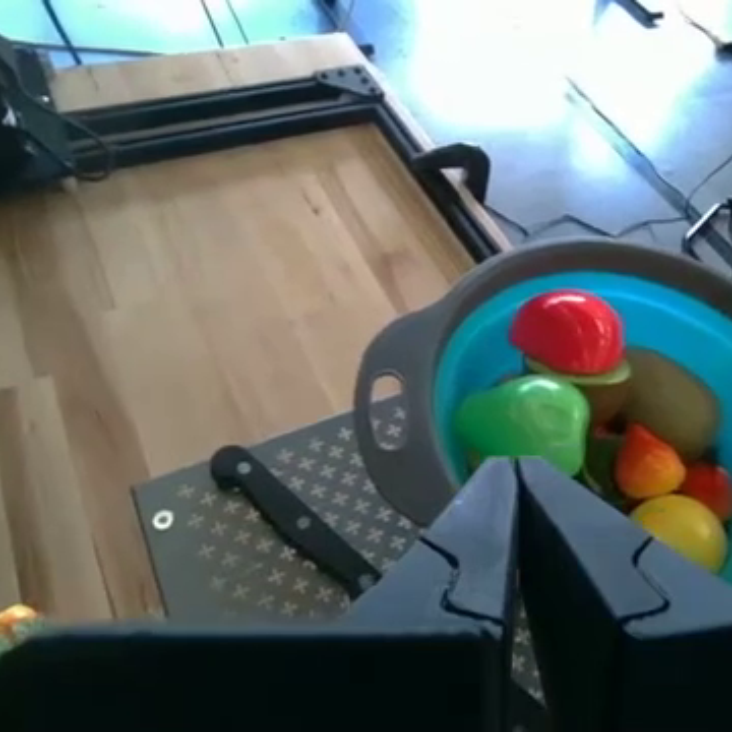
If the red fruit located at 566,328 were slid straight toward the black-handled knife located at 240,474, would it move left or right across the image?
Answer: Left
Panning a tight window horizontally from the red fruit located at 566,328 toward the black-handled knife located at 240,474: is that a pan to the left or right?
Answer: Left
